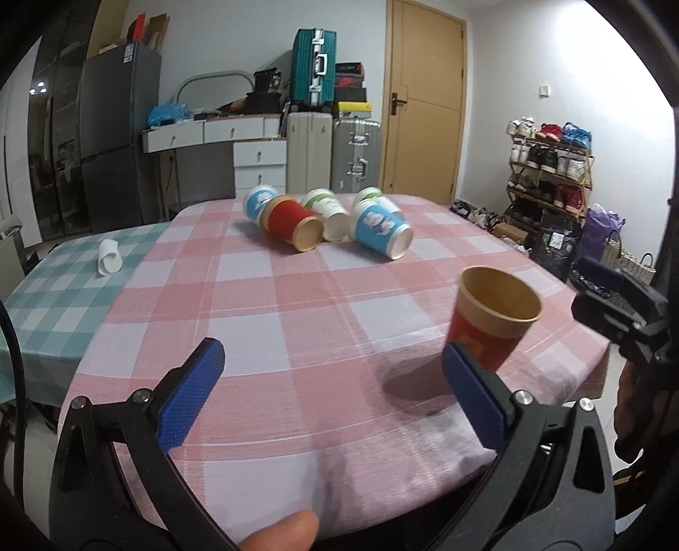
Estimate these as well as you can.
* **the point at [470, 120] distance from lens:** 2.68 m
* **camera-to-point at [266, 227] distance:** 0.44 m
* **range the point at [185, 253] to the point at [402, 356]:** 0.38 m
* **the point at [374, 48] observed depth:** 1.99 m
